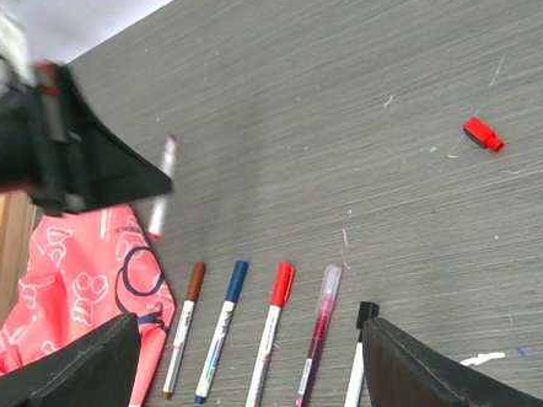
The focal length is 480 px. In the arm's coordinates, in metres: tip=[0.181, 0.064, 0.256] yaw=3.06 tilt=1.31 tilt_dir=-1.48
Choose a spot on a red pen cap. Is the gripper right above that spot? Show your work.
Red pen cap: pixel (285, 273)
Spot straight below the gripper: (442, 403)
Error right in the image ≈ -0.119 m
Error up in the image ≈ 0.121 m
Image right, in the arm's axes = (cos(yaw), sin(yaw)) = (cos(3.06), sin(3.06)) = (-0.997, 0.082)
Image up, in the arm's axes = (-sin(yaw), cos(yaw)) = (-0.082, -0.997)
Move = error right × image right + error up × image up = -0.119 × (-0.997, 0.082) + 0.121 × (-0.082, -0.997) = (0.109, -0.130) m
Goal = tip + move = (0.181, 0.064) + (0.109, -0.130) = (0.290, -0.066) m
Distance to move = √(0.109² + (-0.130)²) = 0.170 m
Lined up (within 0.02 m)? 0.170 ≥ 0.02, so no
